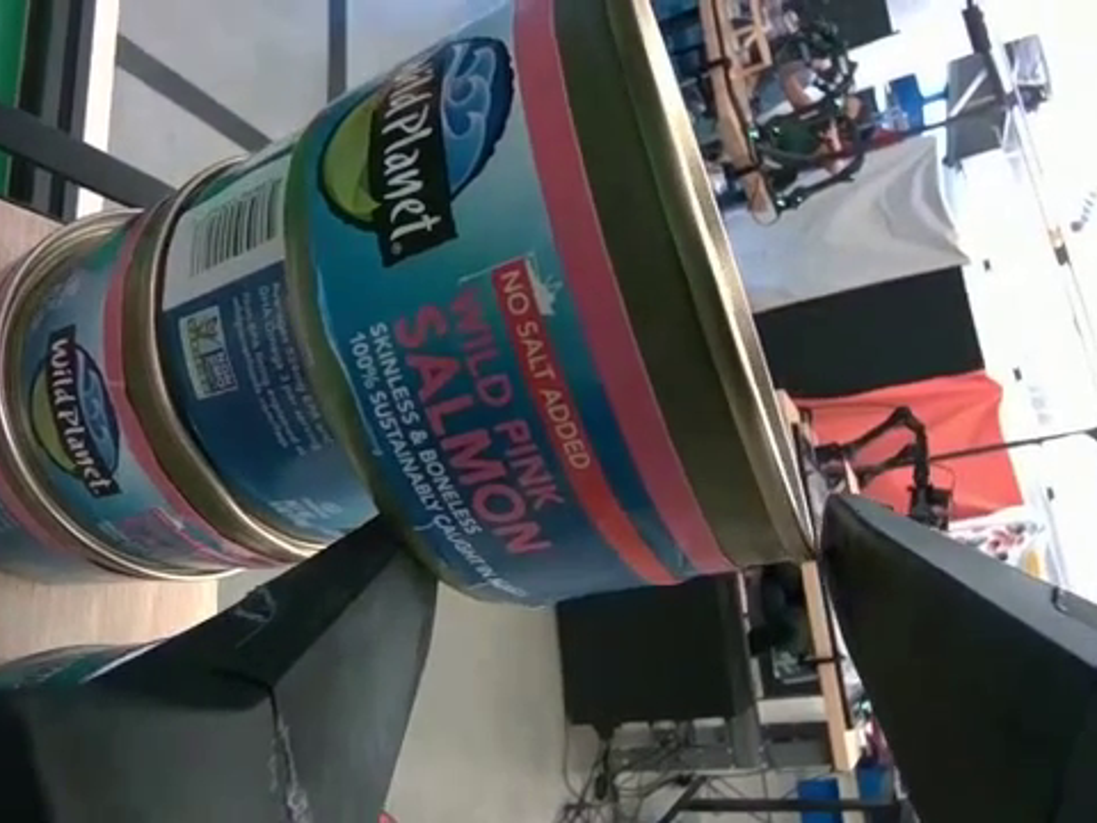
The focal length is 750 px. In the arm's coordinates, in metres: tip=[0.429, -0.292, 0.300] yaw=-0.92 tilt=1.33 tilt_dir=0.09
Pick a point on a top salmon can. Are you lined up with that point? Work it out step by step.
Top salmon can: at (515, 298)
Going straight down, the gripper lands at: (2, 652)
Offset right in the image ≈ -0.043 m (as if seen from straight overhead; perspective puts the point's pixel right of the landing spot)
Offset up in the image ≈ 0.009 m
Image right, in the arm's axes = (cos(yaw), sin(yaw)) = (cos(-0.92), sin(-0.92)) = (0.606, -0.796)
Image up, in the arm's axes = (-sin(yaw), cos(yaw)) = (0.796, 0.606)
Move = offset right · image right + offset up · image up = -0.043 · (0.606, -0.796) + 0.009 · (0.796, 0.606) = (-0.019, 0.040) m
Target = tip + move = (0.429, -0.292) + (-0.019, 0.040) = (0.410, -0.252) m
Distance to move = √((-0.019)² + 0.040²) = 0.044 m
Lined up (within 0.02 m)? 0.044 ≥ 0.02, so no
